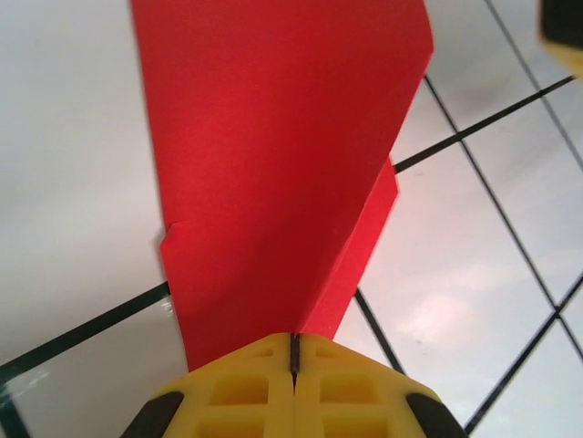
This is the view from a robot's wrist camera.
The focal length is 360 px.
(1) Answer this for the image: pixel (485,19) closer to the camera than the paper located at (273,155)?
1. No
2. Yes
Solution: 1.
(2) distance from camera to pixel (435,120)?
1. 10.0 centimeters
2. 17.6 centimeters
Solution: 2.
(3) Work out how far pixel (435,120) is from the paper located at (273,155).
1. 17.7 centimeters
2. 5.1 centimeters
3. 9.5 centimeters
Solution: 3.
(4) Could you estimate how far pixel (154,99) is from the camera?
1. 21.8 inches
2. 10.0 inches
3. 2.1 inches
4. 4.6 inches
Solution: 4.
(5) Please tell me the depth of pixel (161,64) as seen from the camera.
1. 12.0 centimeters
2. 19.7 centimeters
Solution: 1.
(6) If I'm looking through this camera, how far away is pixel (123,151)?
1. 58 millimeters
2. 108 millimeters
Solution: 2.
